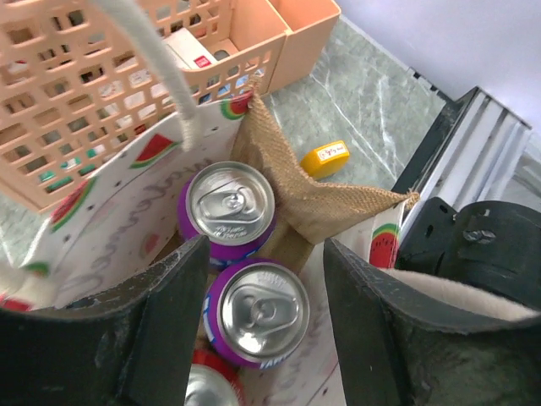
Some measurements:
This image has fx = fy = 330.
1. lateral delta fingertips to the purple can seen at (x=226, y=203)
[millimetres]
Left 28 millimetres.
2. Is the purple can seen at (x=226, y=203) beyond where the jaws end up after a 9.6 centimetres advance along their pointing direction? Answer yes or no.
No.
